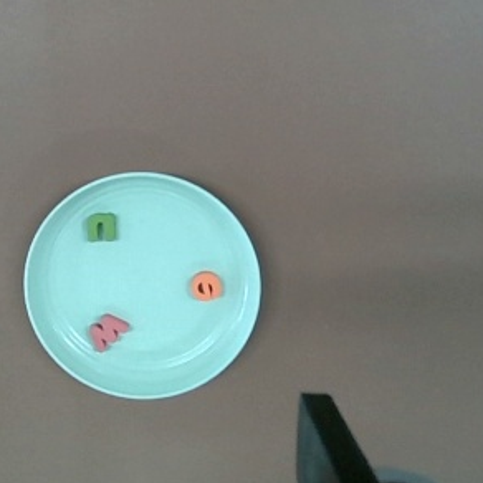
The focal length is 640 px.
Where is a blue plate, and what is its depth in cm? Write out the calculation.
Position in the image: (90, 272)
Endpoints: (25, 285), (260, 285)
Size in pixels = 260 - 25 = 235 px
Physical size ≈ 19.8 cm
Distance = focal length · physical size / size in pixels = 640 · 19.8 / 235 = 53.9 cm
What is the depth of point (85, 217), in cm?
54.7
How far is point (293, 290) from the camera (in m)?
0.556
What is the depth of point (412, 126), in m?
0.529
